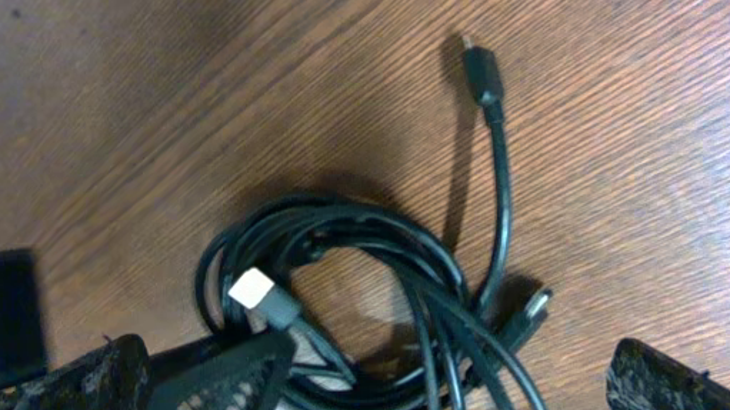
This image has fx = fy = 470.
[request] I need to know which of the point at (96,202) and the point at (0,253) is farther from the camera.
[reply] The point at (96,202).
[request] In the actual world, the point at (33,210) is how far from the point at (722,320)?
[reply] Approximately 0.366 meters.
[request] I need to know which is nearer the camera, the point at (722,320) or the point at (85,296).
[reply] The point at (722,320).
